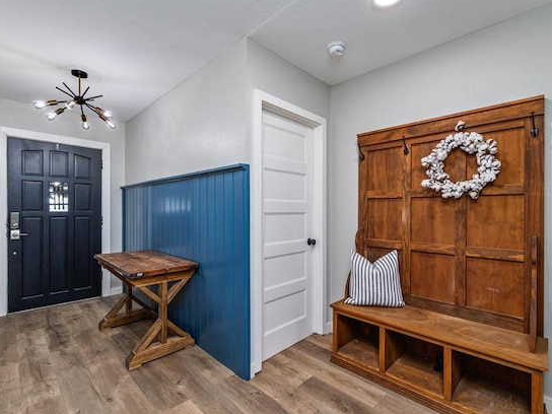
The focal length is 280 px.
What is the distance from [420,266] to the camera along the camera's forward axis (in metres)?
2.20

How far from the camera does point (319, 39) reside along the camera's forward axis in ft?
6.95

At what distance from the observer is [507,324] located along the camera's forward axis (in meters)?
1.79

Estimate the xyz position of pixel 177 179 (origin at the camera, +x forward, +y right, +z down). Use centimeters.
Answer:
(282, -96, -27)

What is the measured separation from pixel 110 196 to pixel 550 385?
477cm

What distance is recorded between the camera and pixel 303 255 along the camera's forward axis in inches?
105

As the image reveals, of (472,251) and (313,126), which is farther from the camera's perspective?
(313,126)

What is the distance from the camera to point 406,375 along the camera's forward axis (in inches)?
75.0

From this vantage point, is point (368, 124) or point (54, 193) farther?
point (54, 193)

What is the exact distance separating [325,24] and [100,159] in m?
3.46

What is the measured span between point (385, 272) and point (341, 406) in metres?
0.96

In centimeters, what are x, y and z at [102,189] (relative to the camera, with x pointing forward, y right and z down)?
(400, -238, -24)

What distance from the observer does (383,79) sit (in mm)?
2452

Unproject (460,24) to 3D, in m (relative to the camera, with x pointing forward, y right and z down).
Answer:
(1.91, 1.25, -1.23)

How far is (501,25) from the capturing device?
73.1 inches

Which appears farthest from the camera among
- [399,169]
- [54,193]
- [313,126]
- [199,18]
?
[54,193]

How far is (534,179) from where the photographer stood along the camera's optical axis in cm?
171

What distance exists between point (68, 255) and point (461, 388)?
4339 millimetres

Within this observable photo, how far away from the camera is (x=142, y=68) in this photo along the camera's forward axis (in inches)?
104

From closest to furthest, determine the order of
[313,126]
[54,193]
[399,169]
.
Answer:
[399,169] → [313,126] → [54,193]

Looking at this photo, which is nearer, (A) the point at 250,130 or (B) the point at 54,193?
(A) the point at 250,130

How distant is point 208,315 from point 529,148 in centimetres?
259

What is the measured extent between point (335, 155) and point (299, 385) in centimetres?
197
